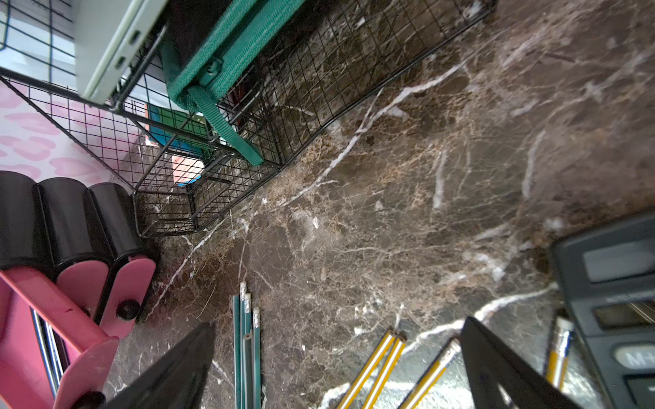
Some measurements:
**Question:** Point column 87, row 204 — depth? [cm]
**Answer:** 38.9 cm

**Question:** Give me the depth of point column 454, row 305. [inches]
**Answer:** 6.6 in

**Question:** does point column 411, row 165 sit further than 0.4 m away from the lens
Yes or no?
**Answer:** No

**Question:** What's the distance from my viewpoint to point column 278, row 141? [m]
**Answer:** 0.268 m

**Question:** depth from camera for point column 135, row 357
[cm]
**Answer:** 42.9 cm

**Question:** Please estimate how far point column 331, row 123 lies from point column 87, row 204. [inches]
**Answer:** 17.8 in

